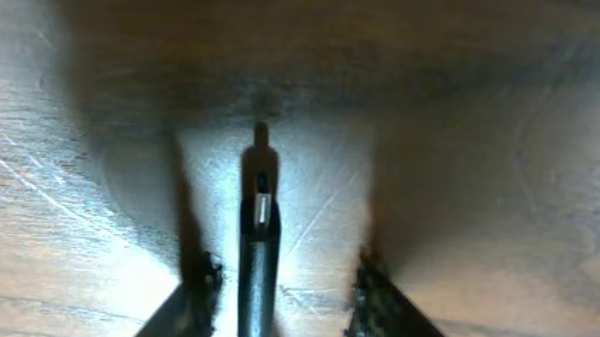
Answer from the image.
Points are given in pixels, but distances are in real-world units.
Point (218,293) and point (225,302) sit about 0.3cm from each other.
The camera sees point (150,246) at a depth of 8.5cm.
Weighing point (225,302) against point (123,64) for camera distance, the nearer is point (123,64).
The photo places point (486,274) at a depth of 10.0cm.
